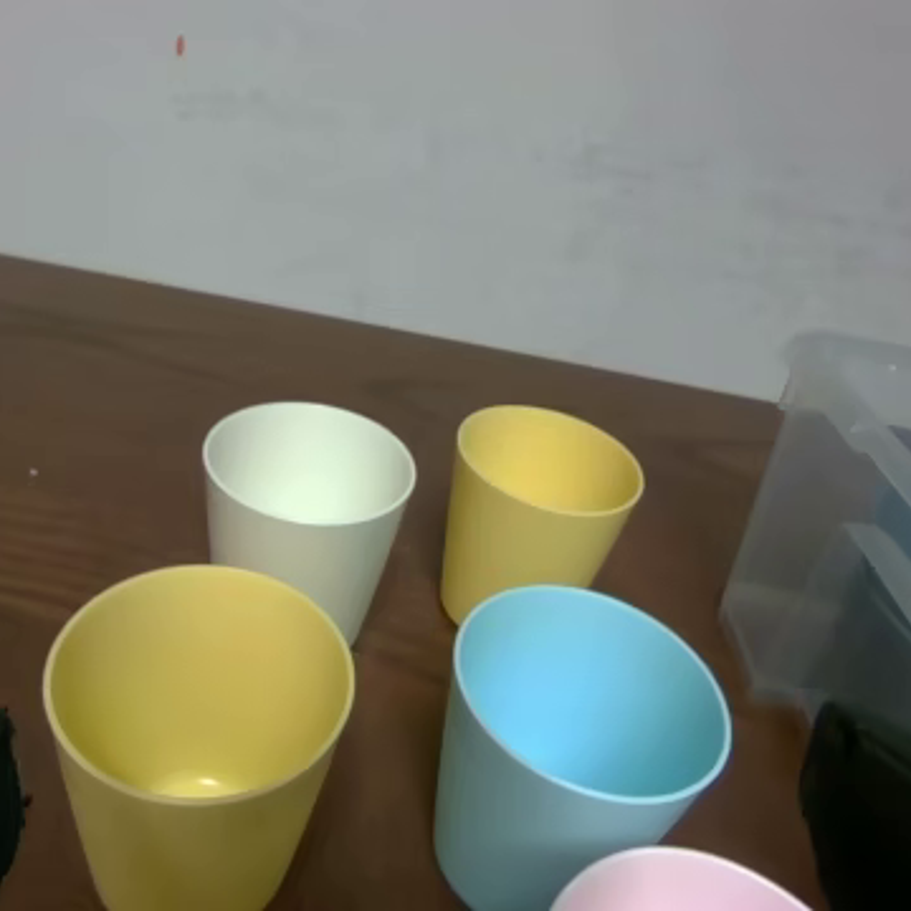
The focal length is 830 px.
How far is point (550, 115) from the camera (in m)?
0.51
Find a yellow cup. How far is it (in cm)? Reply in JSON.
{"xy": [545, 477], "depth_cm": 35.9}
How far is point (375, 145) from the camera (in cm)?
53.1
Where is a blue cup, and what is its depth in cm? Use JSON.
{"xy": [588, 730], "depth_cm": 27.2}
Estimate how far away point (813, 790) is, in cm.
7.8
